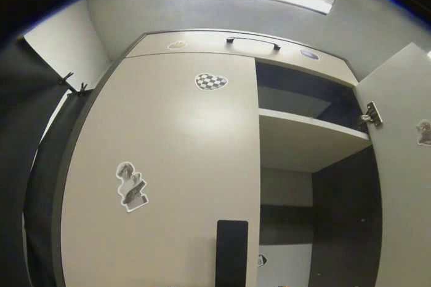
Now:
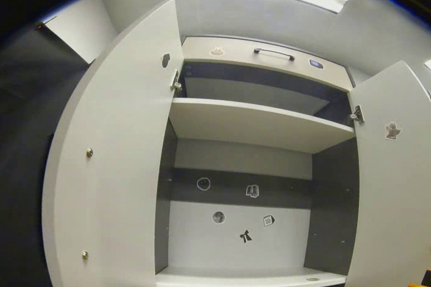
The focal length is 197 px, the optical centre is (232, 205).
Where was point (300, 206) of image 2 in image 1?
[299, 241]
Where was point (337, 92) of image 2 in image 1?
[340, 88]
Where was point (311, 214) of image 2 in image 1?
[313, 251]
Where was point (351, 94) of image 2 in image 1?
[358, 89]
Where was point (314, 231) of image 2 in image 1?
[316, 271]
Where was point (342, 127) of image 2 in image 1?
[353, 133]
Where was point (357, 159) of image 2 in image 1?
[376, 175]
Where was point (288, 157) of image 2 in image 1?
[282, 176]
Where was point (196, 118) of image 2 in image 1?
hidden
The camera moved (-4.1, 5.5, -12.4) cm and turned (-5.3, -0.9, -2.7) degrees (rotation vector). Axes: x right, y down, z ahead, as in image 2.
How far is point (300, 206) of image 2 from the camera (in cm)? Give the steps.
In image 1: (299, 241)
Lens distortion: too large to triangulate
Estimated depth ≈ 62.2 cm
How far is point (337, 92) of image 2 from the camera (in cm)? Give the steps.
In image 1: (340, 88)
Lens distortion: too large to triangulate
Estimated depth ≈ 39.3 cm
